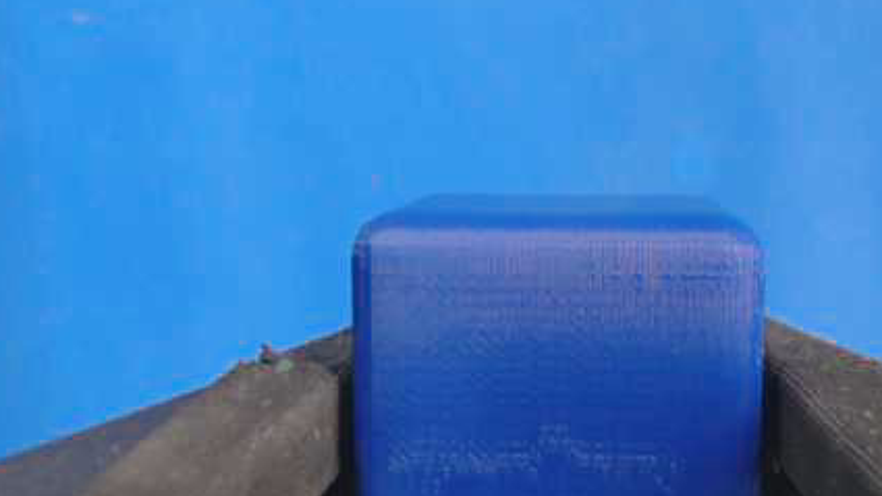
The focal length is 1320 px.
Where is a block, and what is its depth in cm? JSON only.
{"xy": [555, 397], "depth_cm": 13.4}
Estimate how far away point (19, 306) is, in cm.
38.5
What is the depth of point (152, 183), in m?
0.382
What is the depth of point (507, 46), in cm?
37.9
